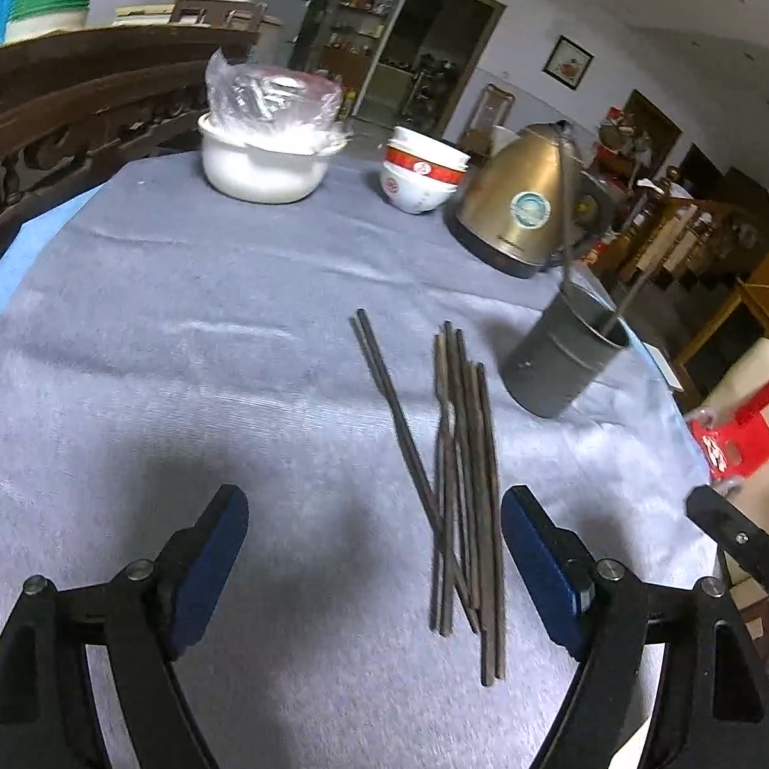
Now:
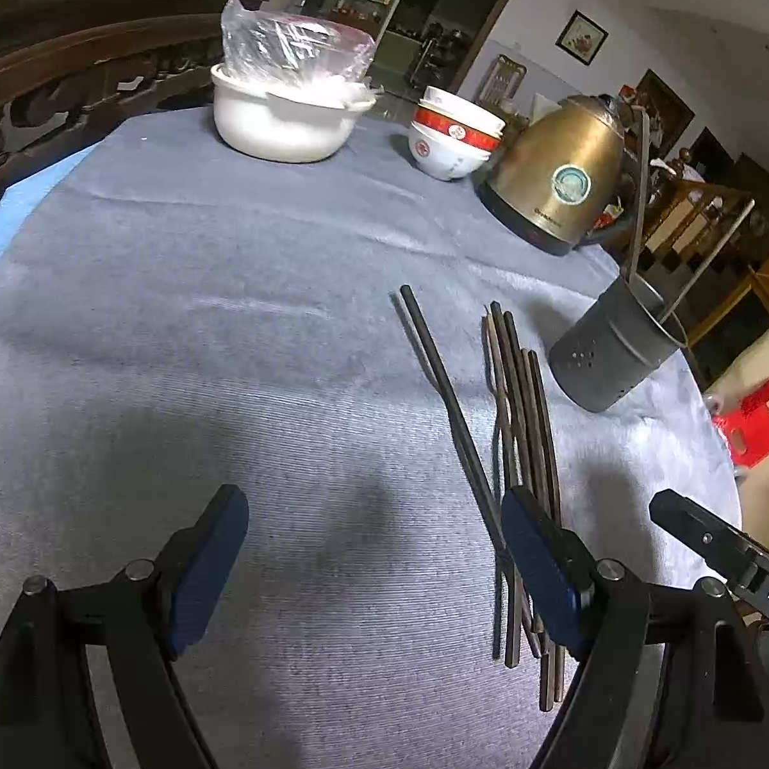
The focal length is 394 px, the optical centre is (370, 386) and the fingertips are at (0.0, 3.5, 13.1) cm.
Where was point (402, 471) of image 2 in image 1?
[349, 463]
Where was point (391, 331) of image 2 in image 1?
[347, 349]
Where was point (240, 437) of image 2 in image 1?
[213, 430]
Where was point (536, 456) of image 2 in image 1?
[476, 455]
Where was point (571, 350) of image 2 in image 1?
[518, 361]
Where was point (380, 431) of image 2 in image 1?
[331, 429]
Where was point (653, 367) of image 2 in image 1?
[597, 371]
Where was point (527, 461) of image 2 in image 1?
[467, 458]
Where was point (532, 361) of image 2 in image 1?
[479, 372]
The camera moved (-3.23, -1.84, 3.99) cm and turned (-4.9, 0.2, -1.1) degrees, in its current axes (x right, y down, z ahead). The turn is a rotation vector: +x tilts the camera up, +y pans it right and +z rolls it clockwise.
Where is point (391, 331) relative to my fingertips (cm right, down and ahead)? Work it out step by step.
Same point in image 1: (347, 349)
Lens distortion: small
With the camera's turn undone = (347, 349) rotated by (4.9, -0.2, 1.1) degrees = (346, 314)
Parallax in x = 346 - 391 = -45 px
Pixels from centre = 346 - 370 = -24 px
Depth = (focal length × move right - pixels from centre × move ahead) / parallax = (394 × (-3.23) - (-24) × 3.99) / (-45) = (-1272.62 - (-95.76)) / (-45) = -1176.86 / (-45) = 26.2 cm
Right of the camera = (x - centre x) × depth / focal length = (391 - 370) × 26.2 / 394 = 1.4 cm
Down from the camera = (y - centre y) × depth / focal length = (331 - 386) × 26.2 / 394 = -3.7 cm
From the fingertips = (right, down, depth) - fingertips = (1.4, -3.7, 26.2) - (0.0, 3.5, 13.1) = (1.4, -7.2, 13.1) cm
Would closing now pinch that exact spot? no
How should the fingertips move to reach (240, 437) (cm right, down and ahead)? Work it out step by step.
Same point in image 1: (213, 430)
Lens distortion: small
With the camera's turn undone = (213, 430) rotated by (4.9, -0.2, 1.1) degrees = (212, 393)
Parallax in y = 393 - 437 = -44 px
Pixels from centre = 393 - 386 = 7 px
Depth = (focal length × move down - pixels from centre × move ahead) / parallax = (394 × (-1.84) - 7 × 3.99) / (-44) = (-724.96 - 27.93) / (-44) = -752.89 / (-44) = 17.1 cm
Right of the camera ≈ -5.9 cm
Down from the camera ≈ 2.3 cm
From the fingertips = (right, down, depth) - fingertips = (-5.9, 2.3, 17.1) - (0.0, 3.5, 13.1) = (-5.9, -1.2, 4.0) cm
Would closing now pinch that exact spot? no
